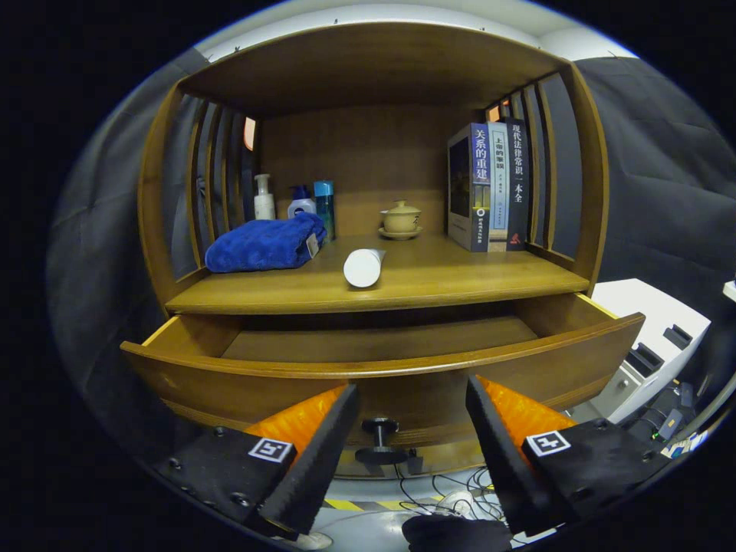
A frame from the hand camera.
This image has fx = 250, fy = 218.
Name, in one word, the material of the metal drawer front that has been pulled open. Wood
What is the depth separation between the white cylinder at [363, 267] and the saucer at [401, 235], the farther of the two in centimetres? My estimate is 23.9 centimeters.
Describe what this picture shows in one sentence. A fisheye view from a gripper with orange-padded jaws shows a wooden shelf unit with an open, empty-looking drawer, holding a blue towel, bottles, a lidded cup, a white cylinder and books.
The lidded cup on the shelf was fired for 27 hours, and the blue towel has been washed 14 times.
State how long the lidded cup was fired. 27 hours
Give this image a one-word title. Shelf
